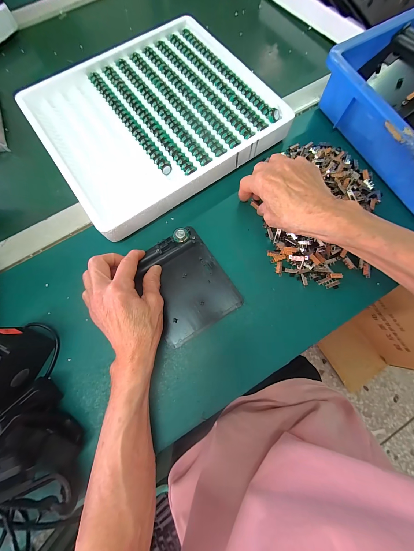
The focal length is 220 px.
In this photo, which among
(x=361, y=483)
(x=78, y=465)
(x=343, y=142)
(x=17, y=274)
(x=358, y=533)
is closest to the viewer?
(x=358, y=533)

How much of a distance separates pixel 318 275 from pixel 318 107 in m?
0.29

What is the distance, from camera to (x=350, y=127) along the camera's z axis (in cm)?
32.3

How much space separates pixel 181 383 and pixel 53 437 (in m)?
0.14

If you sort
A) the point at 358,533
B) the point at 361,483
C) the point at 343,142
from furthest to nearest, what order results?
the point at 343,142
the point at 361,483
the point at 358,533

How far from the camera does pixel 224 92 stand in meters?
0.34

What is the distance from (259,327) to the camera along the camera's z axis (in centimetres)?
28.0

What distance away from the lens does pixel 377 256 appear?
0.662 ft

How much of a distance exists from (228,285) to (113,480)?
0.23 metres

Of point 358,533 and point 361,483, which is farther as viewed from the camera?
point 361,483

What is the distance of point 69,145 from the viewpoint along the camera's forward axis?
327 millimetres

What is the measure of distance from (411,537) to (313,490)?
0.07 meters

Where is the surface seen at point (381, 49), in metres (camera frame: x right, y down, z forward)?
(0.257, -0.331, 0.316)

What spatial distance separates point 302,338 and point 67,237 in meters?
0.35

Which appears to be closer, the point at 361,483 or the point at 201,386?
the point at 361,483

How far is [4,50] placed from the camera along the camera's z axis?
1.319ft

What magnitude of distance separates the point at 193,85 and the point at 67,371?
45.0 centimetres

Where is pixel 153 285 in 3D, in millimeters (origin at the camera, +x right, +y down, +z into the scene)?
(-65, 12, 263)

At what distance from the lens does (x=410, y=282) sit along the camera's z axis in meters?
0.21

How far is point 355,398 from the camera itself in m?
0.95

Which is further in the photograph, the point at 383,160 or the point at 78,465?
the point at 383,160

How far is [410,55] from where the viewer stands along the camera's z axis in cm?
30.0

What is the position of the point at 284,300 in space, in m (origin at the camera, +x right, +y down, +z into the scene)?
(0.102, 0.034, 0.286)
